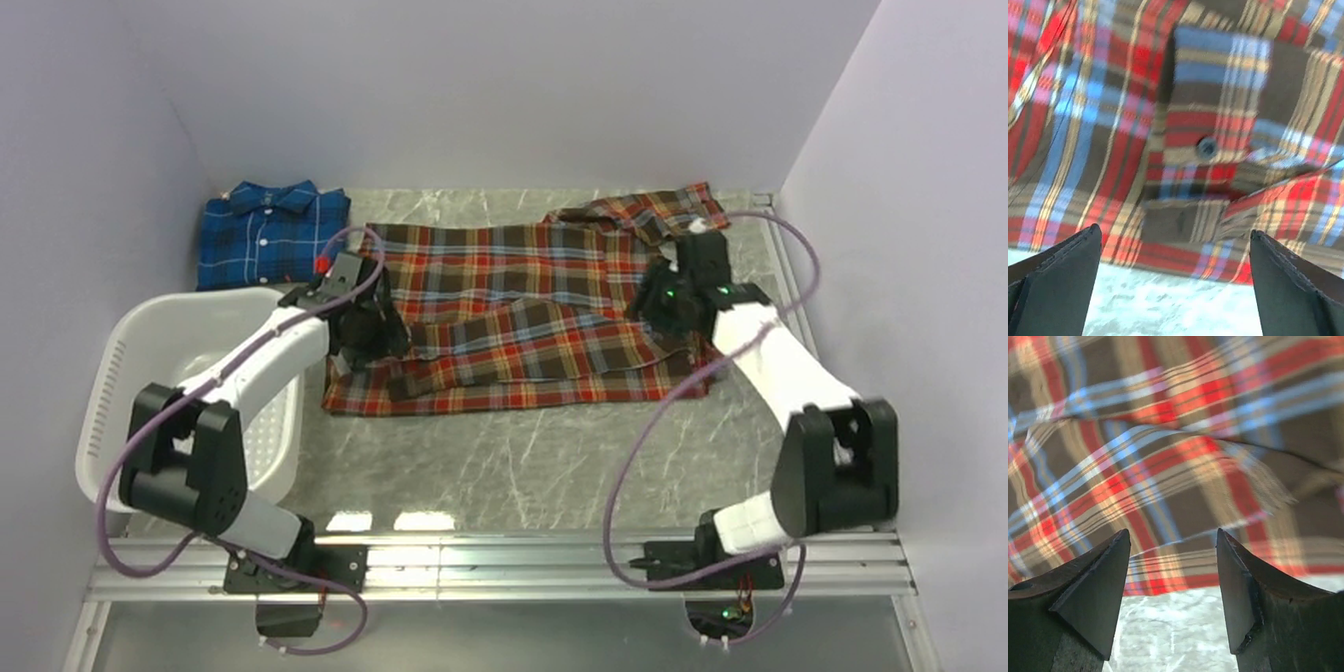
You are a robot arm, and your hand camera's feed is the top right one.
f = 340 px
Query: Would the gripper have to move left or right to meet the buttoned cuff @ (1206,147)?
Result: Right, I think.
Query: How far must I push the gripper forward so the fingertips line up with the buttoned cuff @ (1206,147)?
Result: Around 5.8 cm to go.
